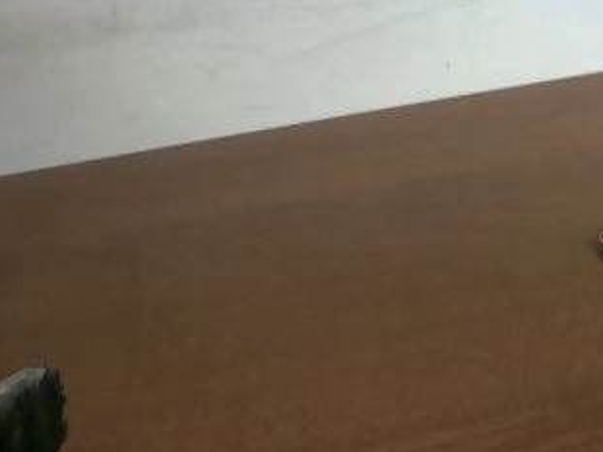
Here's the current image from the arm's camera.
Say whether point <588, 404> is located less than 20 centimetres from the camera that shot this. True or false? false
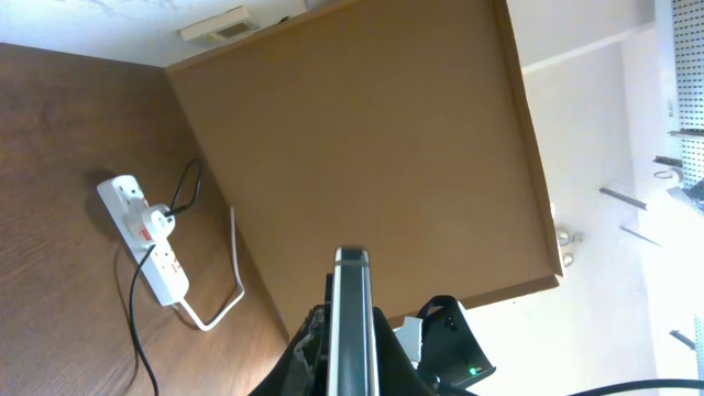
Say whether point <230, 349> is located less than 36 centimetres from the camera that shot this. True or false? false
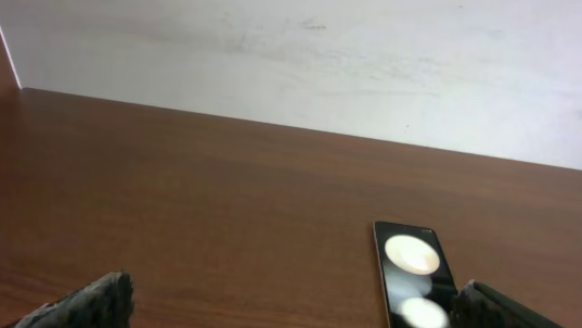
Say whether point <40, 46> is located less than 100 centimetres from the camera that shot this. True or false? true
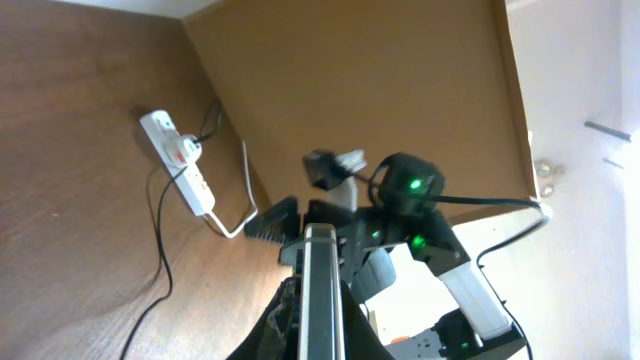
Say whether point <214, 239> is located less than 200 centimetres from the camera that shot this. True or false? true
